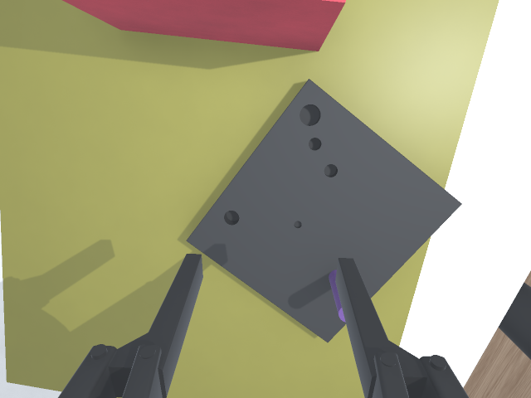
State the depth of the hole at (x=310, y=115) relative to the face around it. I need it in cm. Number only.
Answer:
1
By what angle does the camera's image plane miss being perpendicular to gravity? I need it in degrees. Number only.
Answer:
14
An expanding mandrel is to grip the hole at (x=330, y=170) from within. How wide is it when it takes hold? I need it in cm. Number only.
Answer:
1
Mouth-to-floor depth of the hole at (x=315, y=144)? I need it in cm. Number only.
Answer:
1
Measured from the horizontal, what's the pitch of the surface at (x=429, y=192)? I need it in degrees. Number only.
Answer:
0
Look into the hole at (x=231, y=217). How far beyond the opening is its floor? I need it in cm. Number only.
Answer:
1
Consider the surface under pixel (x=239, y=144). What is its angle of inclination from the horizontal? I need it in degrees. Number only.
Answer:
0
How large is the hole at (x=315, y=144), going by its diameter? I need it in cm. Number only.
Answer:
1
